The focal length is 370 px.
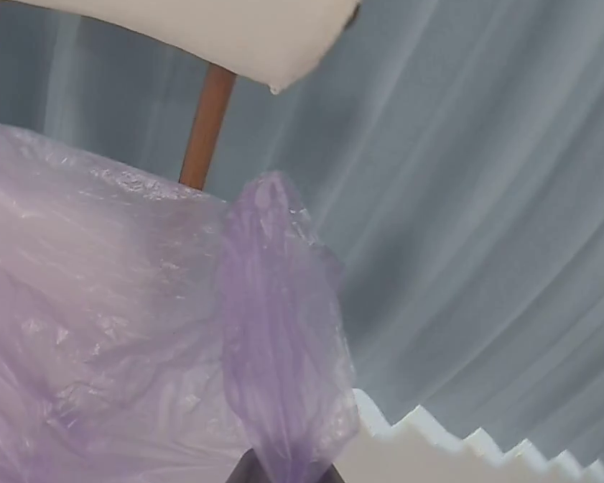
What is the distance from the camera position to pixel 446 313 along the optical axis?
717mm

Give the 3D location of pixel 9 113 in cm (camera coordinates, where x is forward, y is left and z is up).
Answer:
(45.9, 44.8, 20.3)

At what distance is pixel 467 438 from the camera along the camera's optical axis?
2.743 feet

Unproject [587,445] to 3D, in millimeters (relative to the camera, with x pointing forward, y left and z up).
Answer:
(924, -925, -636)

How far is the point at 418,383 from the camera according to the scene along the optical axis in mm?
764

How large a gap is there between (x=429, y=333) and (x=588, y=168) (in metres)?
0.432

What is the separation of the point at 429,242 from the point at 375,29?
1.032ft

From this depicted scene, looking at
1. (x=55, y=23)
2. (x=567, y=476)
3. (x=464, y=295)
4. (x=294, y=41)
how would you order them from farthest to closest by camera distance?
(x=567, y=476) → (x=464, y=295) → (x=55, y=23) → (x=294, y=41)

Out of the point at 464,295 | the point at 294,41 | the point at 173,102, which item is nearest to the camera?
the point at 294,41

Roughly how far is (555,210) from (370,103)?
0.389m

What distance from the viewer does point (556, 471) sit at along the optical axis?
3.080ft

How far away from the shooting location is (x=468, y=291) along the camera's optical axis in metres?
0.685

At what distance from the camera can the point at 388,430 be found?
842 mm

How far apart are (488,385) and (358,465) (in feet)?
1.152

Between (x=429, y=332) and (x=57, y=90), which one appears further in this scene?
(x=429, y=332)

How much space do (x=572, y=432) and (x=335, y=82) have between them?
1.130 m

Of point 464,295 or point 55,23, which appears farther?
point 464,295

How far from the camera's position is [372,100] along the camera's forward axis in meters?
0.444

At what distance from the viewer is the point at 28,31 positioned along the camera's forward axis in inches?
15.55

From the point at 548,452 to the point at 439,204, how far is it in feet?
3.123

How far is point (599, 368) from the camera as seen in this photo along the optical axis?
2.374ft

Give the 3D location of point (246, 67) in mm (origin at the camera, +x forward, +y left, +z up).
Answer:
(243, 37, 121)

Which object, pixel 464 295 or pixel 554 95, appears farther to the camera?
pixel 464 295
